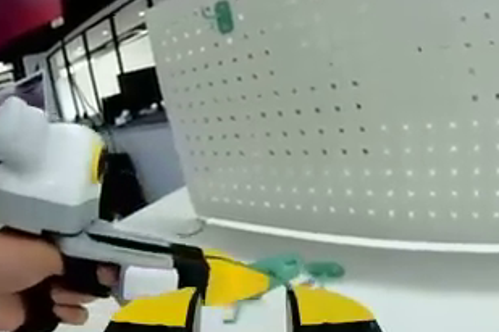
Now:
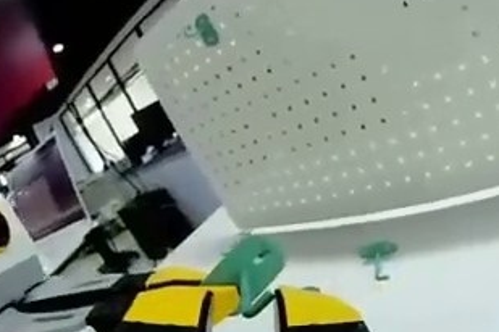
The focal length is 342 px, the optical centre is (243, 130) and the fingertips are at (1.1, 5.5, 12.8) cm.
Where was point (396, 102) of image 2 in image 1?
[382, 138]
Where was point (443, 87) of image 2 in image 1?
[429, 138]
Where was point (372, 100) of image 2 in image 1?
[360, 129]
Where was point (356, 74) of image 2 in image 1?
[352, 101]
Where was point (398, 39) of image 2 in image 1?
[402, 80]
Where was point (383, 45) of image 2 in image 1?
[387, 82]
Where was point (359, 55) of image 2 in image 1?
[361, 84]
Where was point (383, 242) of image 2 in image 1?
[332, 264]
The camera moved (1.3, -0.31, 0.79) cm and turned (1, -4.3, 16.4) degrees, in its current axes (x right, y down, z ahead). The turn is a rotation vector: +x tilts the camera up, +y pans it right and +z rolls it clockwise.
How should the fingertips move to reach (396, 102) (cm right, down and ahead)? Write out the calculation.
In image 1: (382, 138)
Lens distortion: too large to triangulate
Depth by eye ≈ 33.2 cm
Right of the camera ≈ 16.1 cm
Down from the camera ≈ -3.0 cm
Offset = (right, down, depth) - fingertips = (16.1, -3.0, 33.2) - (1.1, 5.5, 12.8) = (15.0, -8.5, 20.4) cm
Would the fingertips close on that exact spot? no
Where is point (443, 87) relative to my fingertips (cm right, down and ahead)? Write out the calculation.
In image 1: (429, 138)
Lens distortion: too large to triangulate
Depth by eye ≈ 29.5 cm
Right of the camera ≈ 19.8 cm
Down from the camera ≈ -4.3 cm
Offset = (right, down, depth) - fingertips = (19.8, -4.3, 29.5) - (1.1, 5.5, 12.8) = (18.7, -9.8, 16.7) cm
Would the fingertips close on that exact spot? no
